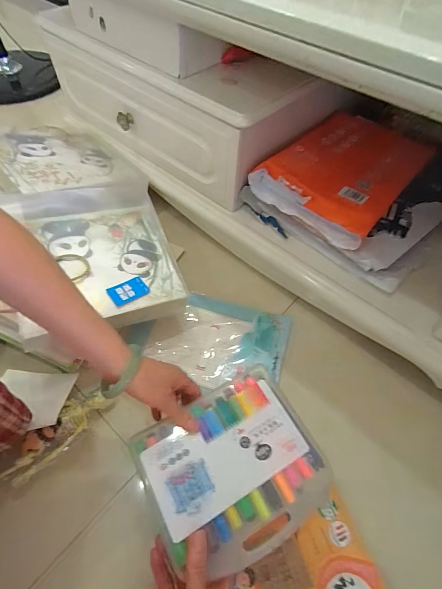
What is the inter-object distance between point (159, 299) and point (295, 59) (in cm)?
36.8

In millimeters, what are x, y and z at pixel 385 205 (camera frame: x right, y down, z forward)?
(280, -150, 539)

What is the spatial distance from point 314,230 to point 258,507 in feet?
1.38

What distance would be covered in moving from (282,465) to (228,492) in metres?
0.07

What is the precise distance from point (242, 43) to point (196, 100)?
138mm

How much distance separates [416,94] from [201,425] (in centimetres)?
42.0

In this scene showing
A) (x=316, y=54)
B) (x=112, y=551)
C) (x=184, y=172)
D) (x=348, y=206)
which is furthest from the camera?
(x=184, y=172)

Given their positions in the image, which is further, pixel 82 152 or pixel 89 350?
pixel 82 152

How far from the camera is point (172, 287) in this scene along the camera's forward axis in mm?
543

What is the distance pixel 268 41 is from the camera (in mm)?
360

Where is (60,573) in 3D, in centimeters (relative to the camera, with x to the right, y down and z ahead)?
(-20.9, 36.4, 41.5)

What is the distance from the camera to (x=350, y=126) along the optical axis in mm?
677

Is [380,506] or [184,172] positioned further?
[184,172]

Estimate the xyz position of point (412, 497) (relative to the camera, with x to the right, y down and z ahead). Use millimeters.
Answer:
(279, 295, 459)

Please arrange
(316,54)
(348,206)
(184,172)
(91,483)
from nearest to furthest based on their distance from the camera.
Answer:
1. (316,54)
2. (91,483)
3. (348,206)
4. (184,172)

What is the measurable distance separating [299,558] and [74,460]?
34.5 centimetres

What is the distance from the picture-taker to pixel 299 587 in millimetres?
398

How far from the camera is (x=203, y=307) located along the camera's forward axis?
639 millimetres

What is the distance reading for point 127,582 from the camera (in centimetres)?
40.6

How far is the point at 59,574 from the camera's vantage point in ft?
1.36

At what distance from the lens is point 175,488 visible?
36.1cm

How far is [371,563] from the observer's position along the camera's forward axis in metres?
0.41

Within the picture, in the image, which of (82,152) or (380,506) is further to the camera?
(82,152)
